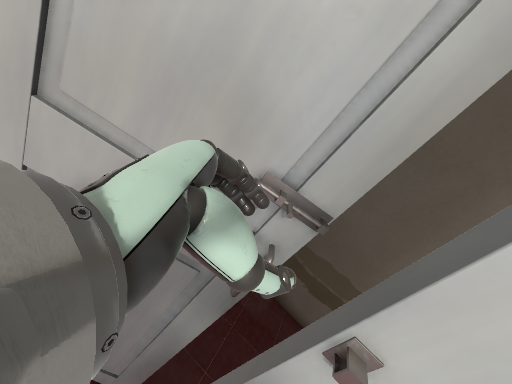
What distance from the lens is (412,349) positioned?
17.0cm

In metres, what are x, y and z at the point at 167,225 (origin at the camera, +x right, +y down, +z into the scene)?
(-0.028, 0.011, 0.070)

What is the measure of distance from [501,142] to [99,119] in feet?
4.930

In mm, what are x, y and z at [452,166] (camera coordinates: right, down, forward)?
(970, -126, 1067)

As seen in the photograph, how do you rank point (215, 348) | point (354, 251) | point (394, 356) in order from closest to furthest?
point (394, 356)
point (215, 348)
point (354, 251)

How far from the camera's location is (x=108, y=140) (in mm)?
352

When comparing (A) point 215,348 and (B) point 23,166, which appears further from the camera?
(A) point 215,348

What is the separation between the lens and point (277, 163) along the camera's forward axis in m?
0.335

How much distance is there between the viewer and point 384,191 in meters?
1.211

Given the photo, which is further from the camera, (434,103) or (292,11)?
(434,103)

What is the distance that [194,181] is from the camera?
0.094m

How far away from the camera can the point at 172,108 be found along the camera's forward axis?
313 millimetres

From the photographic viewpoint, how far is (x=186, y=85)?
0.970ft

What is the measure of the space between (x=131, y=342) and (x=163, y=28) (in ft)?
2.705

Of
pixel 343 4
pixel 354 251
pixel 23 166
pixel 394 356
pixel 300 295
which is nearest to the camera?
pixel 394 356

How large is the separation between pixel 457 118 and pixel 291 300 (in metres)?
1.494

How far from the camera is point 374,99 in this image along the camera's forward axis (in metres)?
0.284

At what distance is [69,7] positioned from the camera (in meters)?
0.273

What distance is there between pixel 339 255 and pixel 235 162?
143.4cm

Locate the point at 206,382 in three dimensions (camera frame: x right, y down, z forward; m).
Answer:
(-0.244, 0.937, 1.064)

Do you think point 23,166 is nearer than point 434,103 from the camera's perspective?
No

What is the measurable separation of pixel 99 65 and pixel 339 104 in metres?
0.330

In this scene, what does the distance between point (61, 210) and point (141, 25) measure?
0.323 meters
